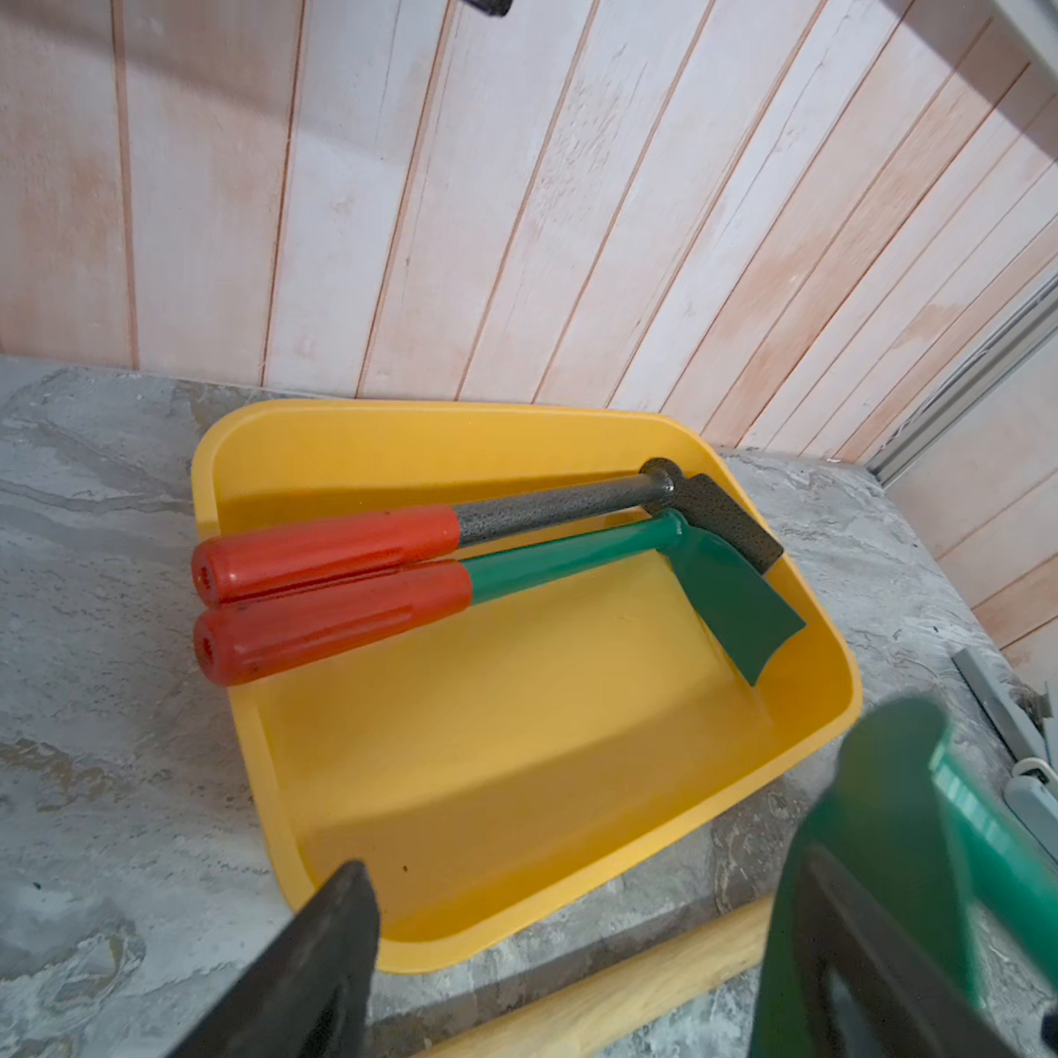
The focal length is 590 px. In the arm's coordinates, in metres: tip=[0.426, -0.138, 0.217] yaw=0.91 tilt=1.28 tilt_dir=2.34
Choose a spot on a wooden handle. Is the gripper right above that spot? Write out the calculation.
Wooden handle: pixel (637, 989)
Where the gripper would land: (357, 1045)
Gap right in the image: about 0.113 m
Gap up in the image: about 0.022 m
Image right, in the arm's axes = (cos(yaw), sin(yaw)) = (cos(0.91), sin(0.91)) = (0.614, 0.790)
Image up, in the arm's axes = (-sin(yaw), cos(yaw)) = (-0.790, 0.614)
Move = gap right * image right + gap up * image up = 0.113 * (0.614, 0.790) + 0.022 * (-0.790, 0.614) = (0.052, 0.103) m
Target = tip + move = (0.426, -0.138) + (0.052, 0.103) = (0.478, -0.035) m
Distance to move = sqrt(0.052^2 + 0.103^2) = 0.115 m
Lined up (within 0.02 m)? 0.115 >= 0.02, so no
